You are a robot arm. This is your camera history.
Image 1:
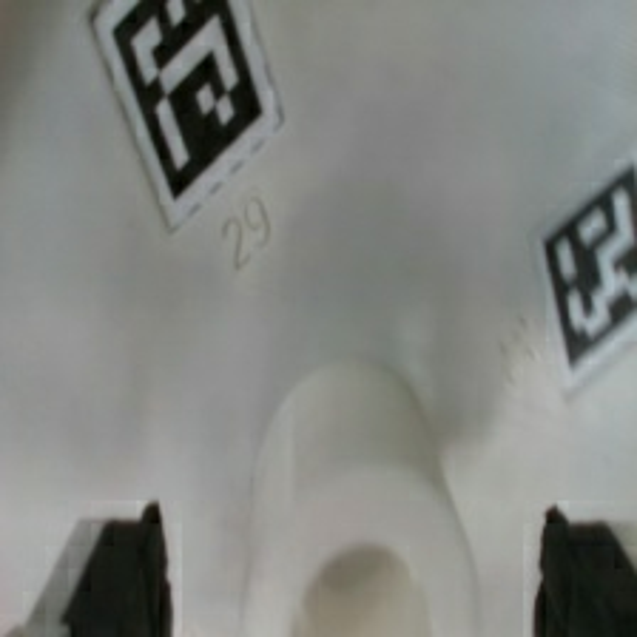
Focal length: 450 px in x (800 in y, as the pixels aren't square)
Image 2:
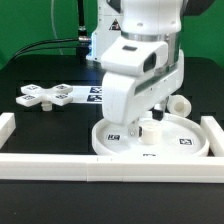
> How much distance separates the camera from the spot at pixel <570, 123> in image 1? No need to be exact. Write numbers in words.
nine centimetres
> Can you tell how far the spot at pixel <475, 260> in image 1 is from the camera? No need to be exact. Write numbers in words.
ten centimetres
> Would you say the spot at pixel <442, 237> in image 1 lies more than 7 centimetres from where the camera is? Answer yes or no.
yes
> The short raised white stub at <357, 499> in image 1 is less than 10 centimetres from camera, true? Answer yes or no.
yes
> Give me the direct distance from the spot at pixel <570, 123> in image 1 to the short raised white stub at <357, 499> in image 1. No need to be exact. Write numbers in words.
six centimetres
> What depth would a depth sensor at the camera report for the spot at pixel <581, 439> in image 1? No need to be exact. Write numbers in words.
eleven centimetres
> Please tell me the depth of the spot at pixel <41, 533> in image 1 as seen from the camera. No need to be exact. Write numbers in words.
ten centimetres
